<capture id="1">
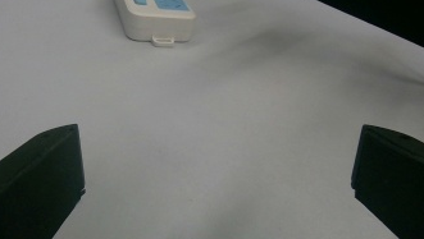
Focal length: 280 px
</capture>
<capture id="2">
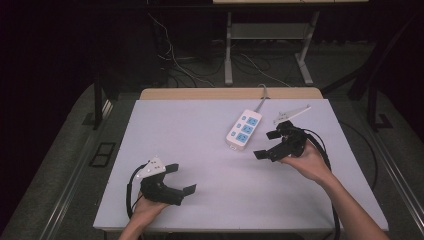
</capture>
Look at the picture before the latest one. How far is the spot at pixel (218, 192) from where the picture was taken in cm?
Approx. 17.9 centimeters.
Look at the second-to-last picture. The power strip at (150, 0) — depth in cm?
Approx. 28.4 centimeters.
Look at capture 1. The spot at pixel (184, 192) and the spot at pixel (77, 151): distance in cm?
Approx. 10.1 centimeters.
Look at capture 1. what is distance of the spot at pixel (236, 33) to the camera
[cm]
Approx. 34.6 centimeters.
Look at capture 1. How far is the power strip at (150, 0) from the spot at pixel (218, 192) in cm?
Approx. 21.2 centimeters.
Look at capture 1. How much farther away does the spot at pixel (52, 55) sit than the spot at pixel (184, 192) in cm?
Approx. 5.4 centimeters.
